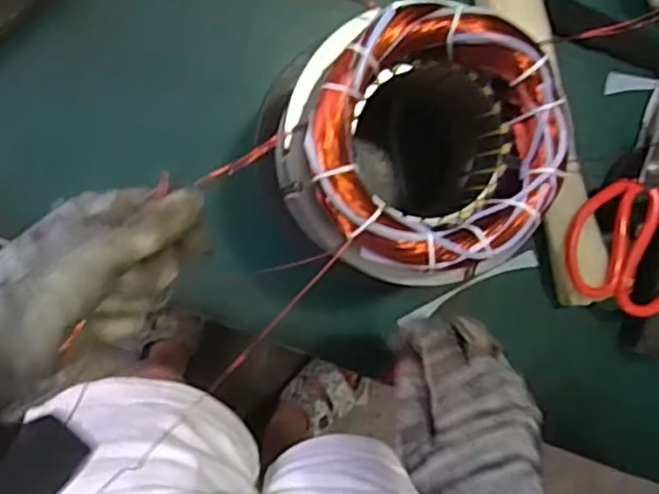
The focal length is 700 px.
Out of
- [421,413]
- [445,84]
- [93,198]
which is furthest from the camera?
[445,84]

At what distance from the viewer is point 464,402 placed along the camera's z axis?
0.36 meters

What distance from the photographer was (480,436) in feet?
1.19

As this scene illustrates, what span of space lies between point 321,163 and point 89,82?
0.24 m

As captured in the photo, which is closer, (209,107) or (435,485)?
(435,485)

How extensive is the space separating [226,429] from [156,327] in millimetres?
563

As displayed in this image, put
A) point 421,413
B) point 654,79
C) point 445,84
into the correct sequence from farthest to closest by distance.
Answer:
point 654,79 > point 445,84 > point 421,413

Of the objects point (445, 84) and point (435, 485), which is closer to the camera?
point (435, 485)

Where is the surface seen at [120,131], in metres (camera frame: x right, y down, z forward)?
(-0.152, -0.084, 0.507)

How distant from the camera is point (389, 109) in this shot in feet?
1.68

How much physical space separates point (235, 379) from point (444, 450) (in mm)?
908

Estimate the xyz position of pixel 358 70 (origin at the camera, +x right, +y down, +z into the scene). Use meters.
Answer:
(0.014, -0.087, 0.340)

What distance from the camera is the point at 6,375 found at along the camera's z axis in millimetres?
298

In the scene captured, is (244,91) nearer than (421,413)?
No

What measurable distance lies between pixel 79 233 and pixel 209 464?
26.5cm

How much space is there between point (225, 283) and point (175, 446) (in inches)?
4.85

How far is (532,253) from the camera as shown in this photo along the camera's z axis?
0.55m

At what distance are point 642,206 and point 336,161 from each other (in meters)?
0.29

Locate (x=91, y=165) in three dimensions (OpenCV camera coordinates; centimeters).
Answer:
(-17.4, -6.0, 50.6)

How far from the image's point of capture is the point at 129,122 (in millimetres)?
508

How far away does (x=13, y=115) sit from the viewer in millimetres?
499

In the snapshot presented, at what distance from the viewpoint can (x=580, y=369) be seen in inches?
22.51

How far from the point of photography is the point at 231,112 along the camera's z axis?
0.51 metres
